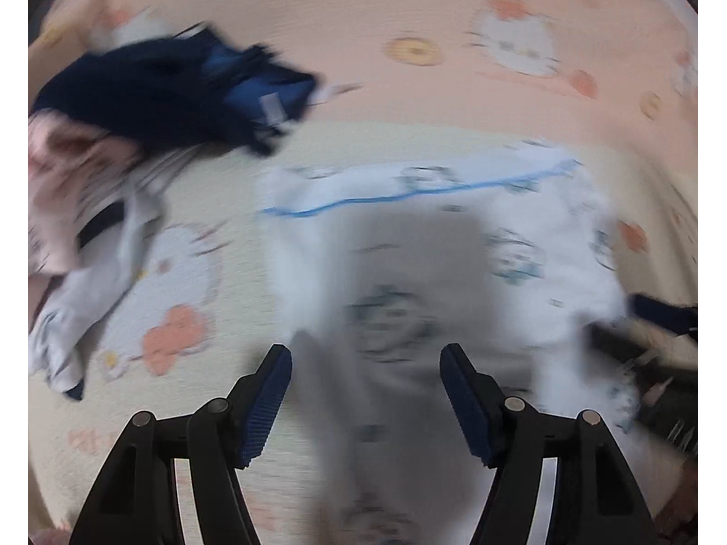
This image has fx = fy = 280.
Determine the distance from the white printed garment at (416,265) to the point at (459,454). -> Around 111 millimetres
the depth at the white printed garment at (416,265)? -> Around 167 millimetres
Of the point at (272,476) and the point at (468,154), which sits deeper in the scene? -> The point at (468,154)
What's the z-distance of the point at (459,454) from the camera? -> Around 119 millimetres
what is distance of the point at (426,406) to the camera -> Around 131 millimetres
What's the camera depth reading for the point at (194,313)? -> Around 153 millimetres
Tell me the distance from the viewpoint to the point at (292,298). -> Around 159 millimetres
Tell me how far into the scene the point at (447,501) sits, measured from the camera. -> Around 107 millimetres
